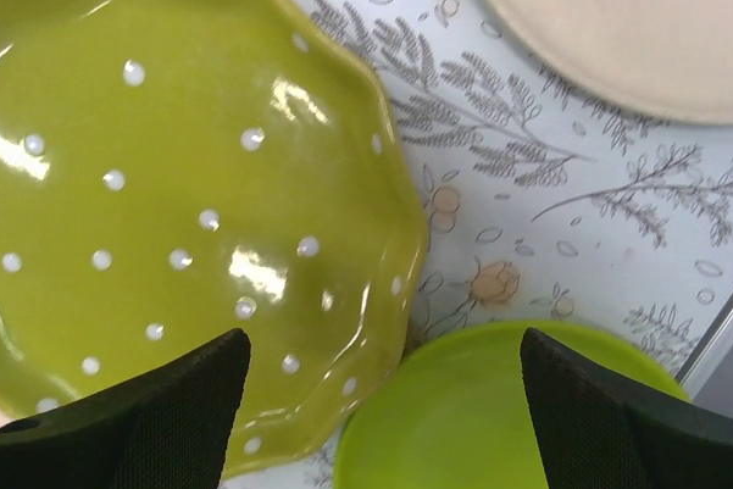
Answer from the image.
1. For someone facing the lens head-on, which arm, left or right, would have to reach across their body to touch the cream plate at column 677, row 49?
Right
2. If the arm reached for the image centre instead of the cream plate at column 677, row 49, which way would it need to shift to reach the cream plate at column 677, row 49, right or left?
Right
